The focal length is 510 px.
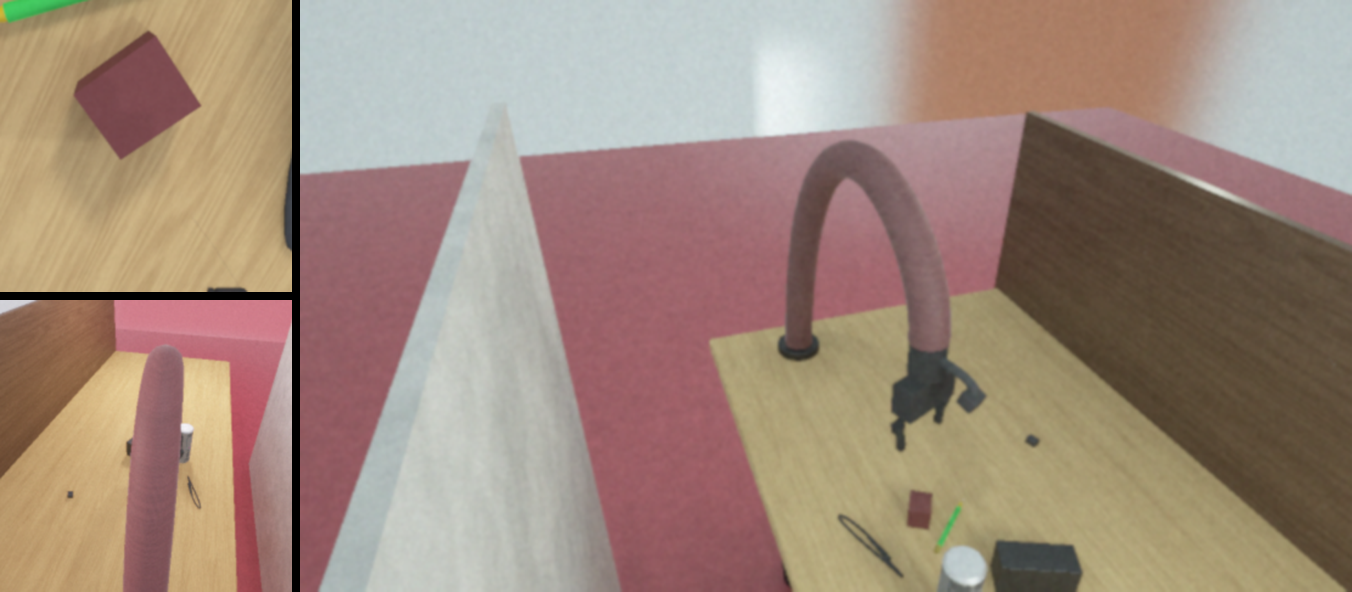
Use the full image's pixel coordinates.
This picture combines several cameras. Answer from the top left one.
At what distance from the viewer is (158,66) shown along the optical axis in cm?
21.0

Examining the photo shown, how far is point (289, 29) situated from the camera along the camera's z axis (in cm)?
24.8

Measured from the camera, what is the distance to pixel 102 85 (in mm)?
211

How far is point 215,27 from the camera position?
245 mm

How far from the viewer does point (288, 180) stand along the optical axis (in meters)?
0.265

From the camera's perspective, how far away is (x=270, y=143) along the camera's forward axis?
263 mm

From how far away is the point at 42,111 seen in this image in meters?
0.249

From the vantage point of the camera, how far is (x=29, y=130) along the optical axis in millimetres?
251

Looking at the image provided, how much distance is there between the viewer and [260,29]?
247 millimetres
